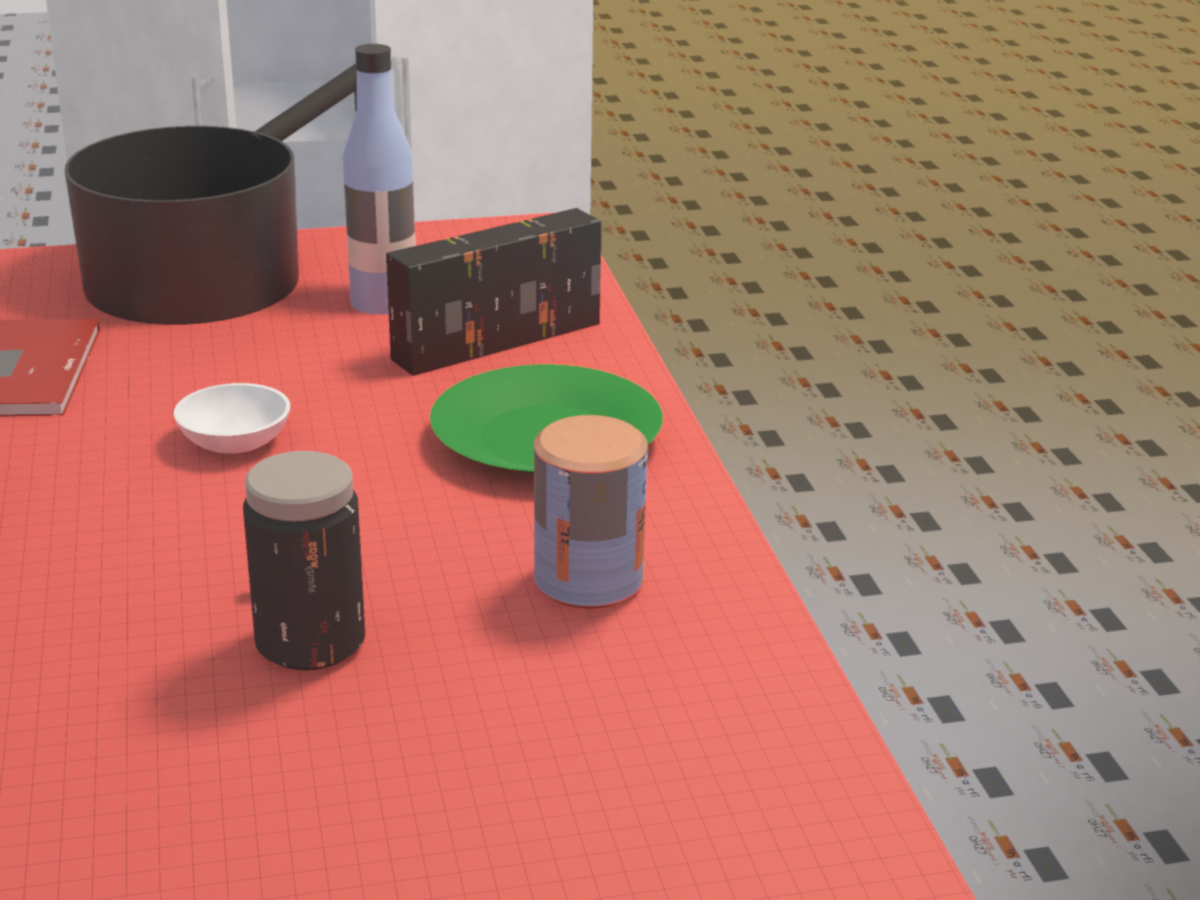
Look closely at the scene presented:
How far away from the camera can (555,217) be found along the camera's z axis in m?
1.567

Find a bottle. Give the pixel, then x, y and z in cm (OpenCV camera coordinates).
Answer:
(376, 182), at (-19.1, -22.8, 156.2)

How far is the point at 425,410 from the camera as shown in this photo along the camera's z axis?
4.789 feet

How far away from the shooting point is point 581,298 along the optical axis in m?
1.584

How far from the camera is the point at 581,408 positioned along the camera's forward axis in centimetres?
145.7

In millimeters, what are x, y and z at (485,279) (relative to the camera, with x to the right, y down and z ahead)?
(-95, -141, 1515)

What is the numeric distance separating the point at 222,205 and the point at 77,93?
1.460 meters

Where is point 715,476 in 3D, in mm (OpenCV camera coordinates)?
(87, 20, 1372)

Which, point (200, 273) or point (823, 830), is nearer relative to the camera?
point (823, 830)

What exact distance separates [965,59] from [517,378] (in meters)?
4.171

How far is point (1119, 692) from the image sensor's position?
2592 mm

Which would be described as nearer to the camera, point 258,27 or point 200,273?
point 200,273

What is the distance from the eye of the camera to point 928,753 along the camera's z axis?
246.2 cm

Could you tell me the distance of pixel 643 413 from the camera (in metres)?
1.425

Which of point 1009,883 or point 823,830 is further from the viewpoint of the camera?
point 1009,883

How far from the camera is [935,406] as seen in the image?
11.055 feet

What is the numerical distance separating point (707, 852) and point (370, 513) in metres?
0.424

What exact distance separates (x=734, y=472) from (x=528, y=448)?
1764mm

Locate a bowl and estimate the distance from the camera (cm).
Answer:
(232, 416), 143.0 cm
